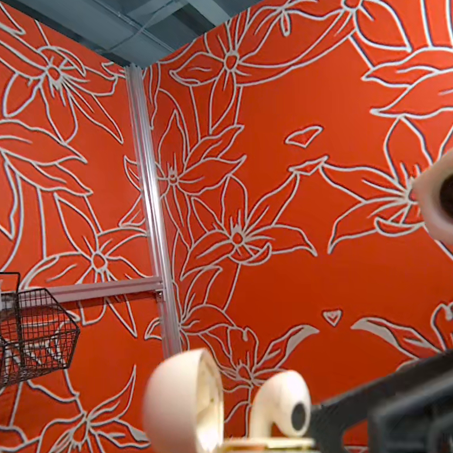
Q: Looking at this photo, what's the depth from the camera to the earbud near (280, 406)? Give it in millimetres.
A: 80 millimetres
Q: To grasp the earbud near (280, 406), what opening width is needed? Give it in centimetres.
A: 1.2 centimetres
